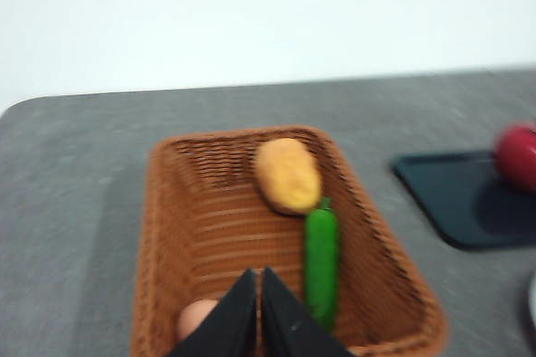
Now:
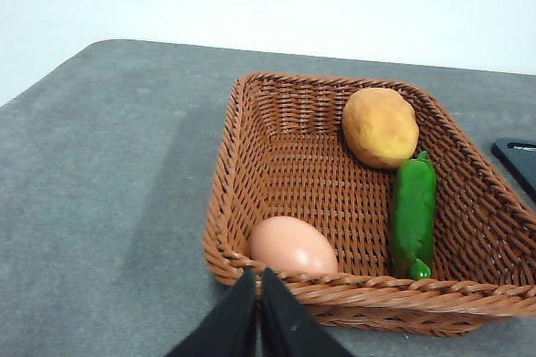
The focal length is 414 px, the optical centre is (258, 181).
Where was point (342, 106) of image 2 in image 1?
[254, 156]
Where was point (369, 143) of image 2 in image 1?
[278, 197]
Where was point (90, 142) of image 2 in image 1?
[20, 232]
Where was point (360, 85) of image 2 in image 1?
[266, 134]
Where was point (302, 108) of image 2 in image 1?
[219, 162]
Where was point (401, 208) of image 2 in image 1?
[307, 261]
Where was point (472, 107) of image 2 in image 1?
[375, 123]
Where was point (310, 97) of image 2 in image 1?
[224, 152]
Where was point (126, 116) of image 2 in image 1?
[52, 193]
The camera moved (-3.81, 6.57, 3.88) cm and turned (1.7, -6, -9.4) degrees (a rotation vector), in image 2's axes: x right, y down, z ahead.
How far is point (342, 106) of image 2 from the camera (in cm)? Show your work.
Same point in image 1: (254, 156)
Lens distortion: small
Corrected for the turn = (254, 156) rotated by (-1.7, 6, 9.4) degrees = (300, 171)
Disparity in y = 171 − 106 = 65 px
Pixels from centre = 171 − 181 = -10 px
Depth = (focal length × move down − pixels from centre × move ahead) / disparity = (414 × 6.57 − (-10) × 3.88) / 65 = (2719.98 − (-38.8)) / 65 = 2758.78 / 65 = 42.4 cm
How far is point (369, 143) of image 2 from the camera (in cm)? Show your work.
Same point in image 1: (278, 197)
Lens distortion: small
Corrected for the turn = (278, 197) rotated by (-1.7, 6, 9.4) degrees = (318, 216)
Disparity in y = 216 − 143 = 73 px
Pixels from centre = 216 − 181 = 35 px
Depth = (focal length × move down − pixels from centre × move ahead) / disparity = (414 × 6.57 − 35 × 3.88) / 73 = (2719.98 − 135.8) / 73 = 2584.18 / 73 = 35.4 cm
